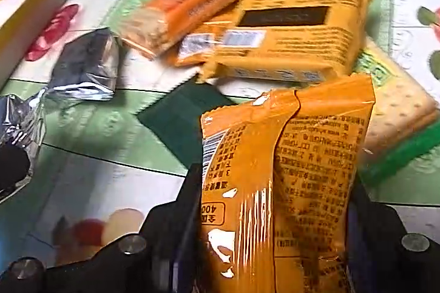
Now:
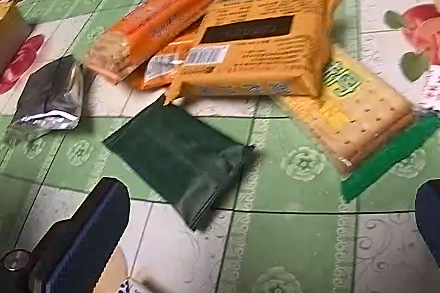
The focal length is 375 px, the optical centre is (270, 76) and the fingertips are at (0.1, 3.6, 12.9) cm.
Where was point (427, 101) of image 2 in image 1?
out of view
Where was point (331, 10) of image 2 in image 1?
[366, 2]
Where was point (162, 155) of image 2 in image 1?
[194, 132]
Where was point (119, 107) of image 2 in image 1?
[153, 81]
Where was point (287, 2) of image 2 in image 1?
out of view
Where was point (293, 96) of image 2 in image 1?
[324, 85]
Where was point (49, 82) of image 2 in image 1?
[83, 53]
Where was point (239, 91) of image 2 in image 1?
[272, 76]
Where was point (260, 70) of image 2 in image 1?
[294, 57]
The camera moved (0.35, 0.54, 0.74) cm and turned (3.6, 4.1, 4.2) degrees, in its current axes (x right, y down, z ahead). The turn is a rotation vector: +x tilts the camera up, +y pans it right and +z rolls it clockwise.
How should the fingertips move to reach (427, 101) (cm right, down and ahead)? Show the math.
Same point in image 1: out of view, so can't triangulate
Depth ≈ 17.9 cm
Right of the camera ≈ 8.0 cm
Down from the camera ≈ 1.3 cm
From the fingertips = (right, down, depth) - fingertips = (8.0, 1.3, 17.9) - (0.1, 3.6, 12.9) = (7.9, -2.3, 5.0) cm
Would closing now pinch that exact spot? no
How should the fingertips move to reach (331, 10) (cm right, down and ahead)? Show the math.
Same point in image 1: (366, 2)
Lens distortion: small
With the camera's turn undone = (366, 2) rotated by (-3.6, -4.1, -4.2) degrees = (332, 21)
Disparity in y = 21 - 10 = 11 px
Pixels from centre = 21 - 76 = -55 px
Depth = (focal length · move down - pixels from centre · move ahead) / disparity = (375 · 0.54 - (-55) · 0.74) / 11 = (202.5 - (-40.7)) / 11 = 243.2 / 11 = 22.1 cm
Right of the camera ≈ 3.7 cm
Down from the camera ≈ -4.0 cm
From the fingertips = (right, down, depth) - fingertips = (3.7, -4.0, 22.1) - (0.1, 3.6, 12.9) = (3.6, -7.6, 9.2) cm
Would closing now pinch that exact spot? no
